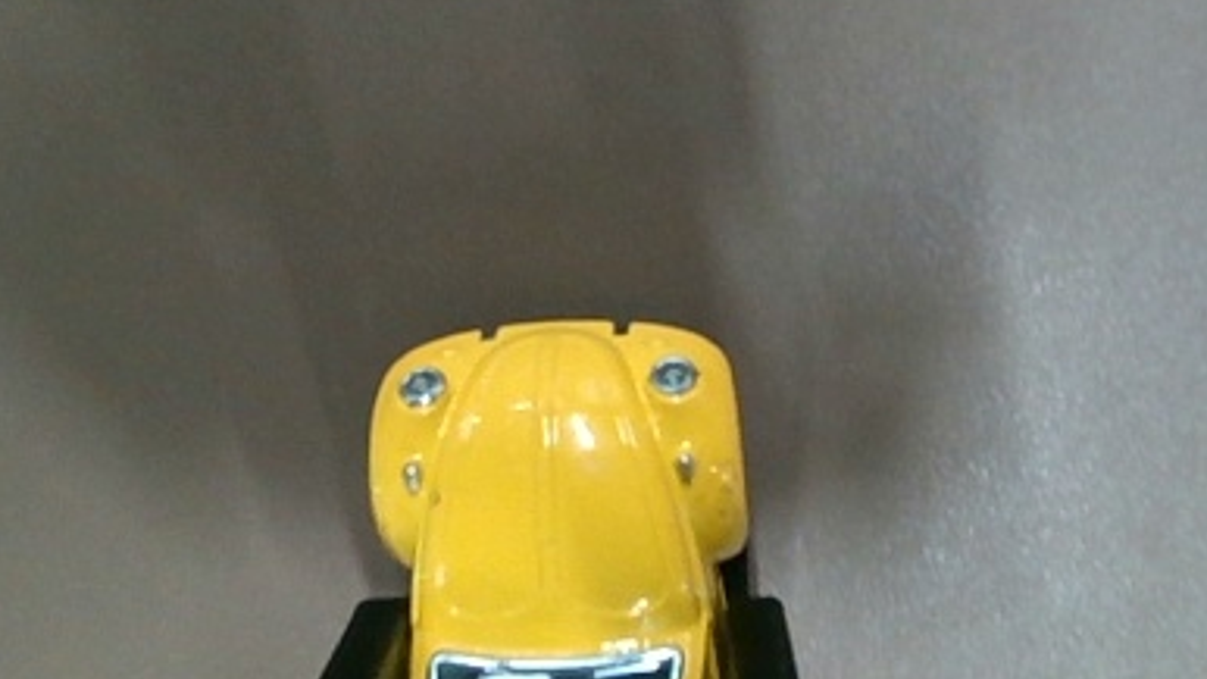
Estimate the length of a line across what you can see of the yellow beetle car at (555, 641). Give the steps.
True size ≈ 3.4 cm
Opposite edges: (414, 641), (720, 641)
Apparent size = 720 − 414 = 306 px
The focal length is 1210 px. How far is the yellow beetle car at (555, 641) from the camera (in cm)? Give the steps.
Distance from the camera = focal length × true size / apparent size = 1210 × 3.4 / 306 = 13.4 cm
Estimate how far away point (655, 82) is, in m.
0.15
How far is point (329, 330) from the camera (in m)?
0.17
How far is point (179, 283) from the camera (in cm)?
16.7
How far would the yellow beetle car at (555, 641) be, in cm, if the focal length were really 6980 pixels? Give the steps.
Distance from the camera = focal length × true size / apparent size = 6980 × 3.4 / 306 = 77.6 cm
